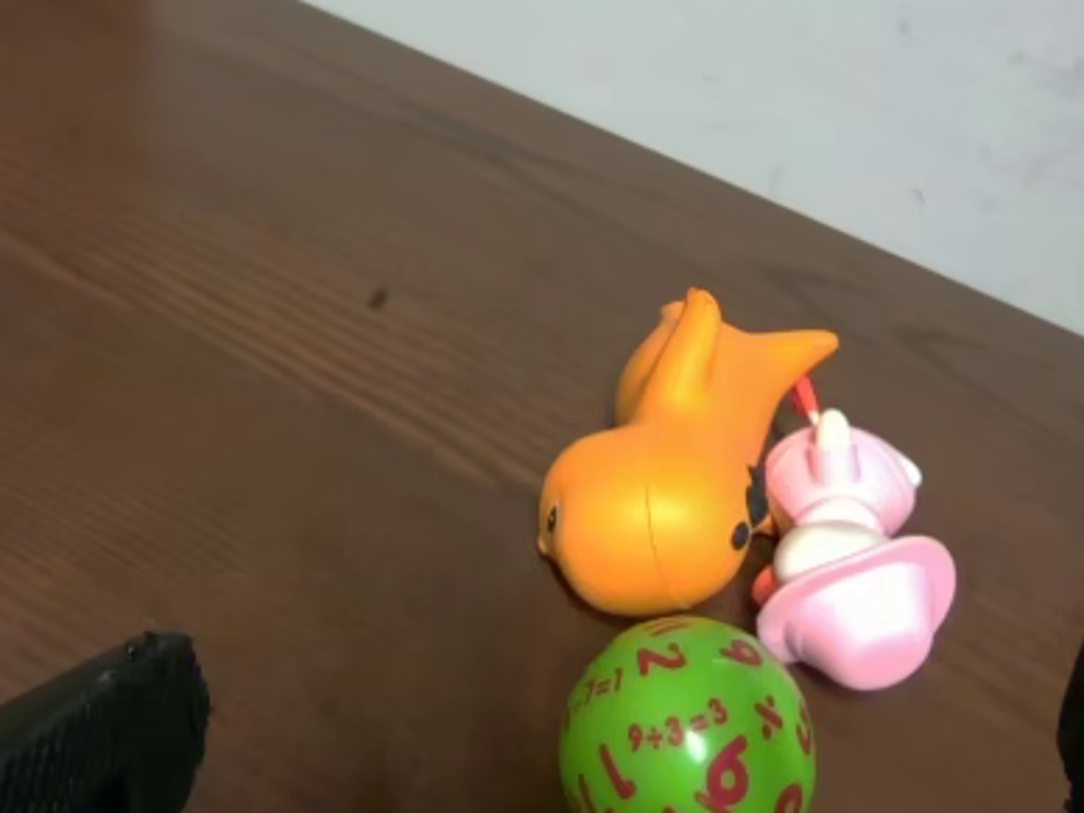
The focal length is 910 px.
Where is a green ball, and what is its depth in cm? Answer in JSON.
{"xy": [688, 761], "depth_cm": 21.0}
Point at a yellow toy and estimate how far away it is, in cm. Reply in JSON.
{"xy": [652, 512], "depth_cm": 27.4}
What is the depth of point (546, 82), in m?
0.628
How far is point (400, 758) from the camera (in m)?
0.249
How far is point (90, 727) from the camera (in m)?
0.079
